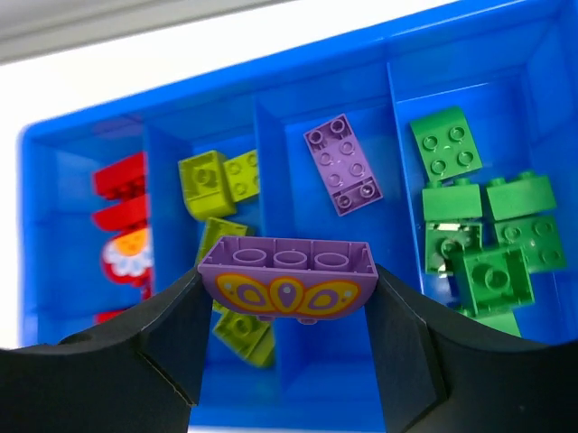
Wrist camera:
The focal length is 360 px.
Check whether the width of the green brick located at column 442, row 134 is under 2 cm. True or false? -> False.
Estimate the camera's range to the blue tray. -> 20.2 cm.
